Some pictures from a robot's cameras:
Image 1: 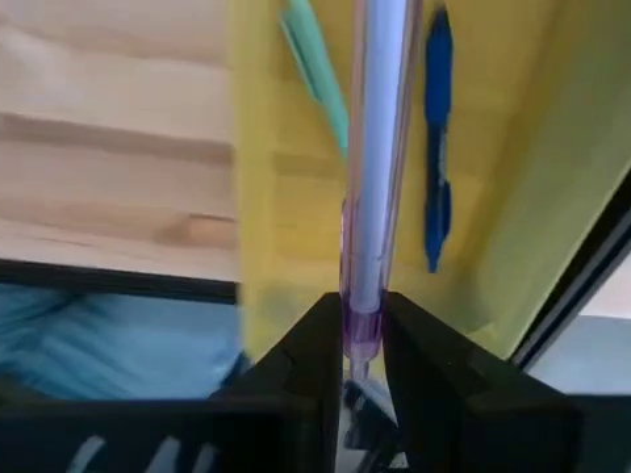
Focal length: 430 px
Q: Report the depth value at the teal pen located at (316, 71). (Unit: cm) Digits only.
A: 17.7
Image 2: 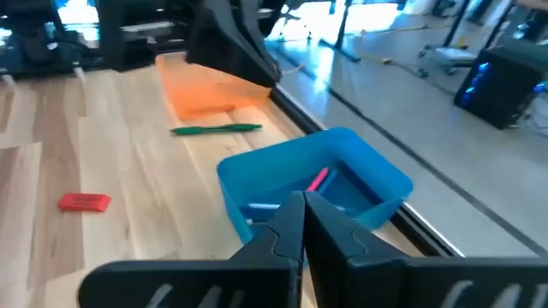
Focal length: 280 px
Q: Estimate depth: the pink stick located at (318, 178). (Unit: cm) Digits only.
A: 37.2
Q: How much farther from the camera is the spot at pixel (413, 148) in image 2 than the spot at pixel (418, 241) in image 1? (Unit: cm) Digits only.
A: 172.2
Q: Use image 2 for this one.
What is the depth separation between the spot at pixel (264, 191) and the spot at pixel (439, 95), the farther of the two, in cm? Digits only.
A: 228.9
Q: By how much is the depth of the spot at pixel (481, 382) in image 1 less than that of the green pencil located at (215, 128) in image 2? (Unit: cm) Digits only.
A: 37.7
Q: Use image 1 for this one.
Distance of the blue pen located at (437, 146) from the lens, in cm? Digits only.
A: 20.0
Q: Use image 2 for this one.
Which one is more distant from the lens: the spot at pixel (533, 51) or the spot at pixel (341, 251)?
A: spot at pixel (533, 51)
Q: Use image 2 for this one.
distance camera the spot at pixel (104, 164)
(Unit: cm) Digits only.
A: 36.2
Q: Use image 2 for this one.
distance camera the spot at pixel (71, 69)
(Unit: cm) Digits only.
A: 52.7
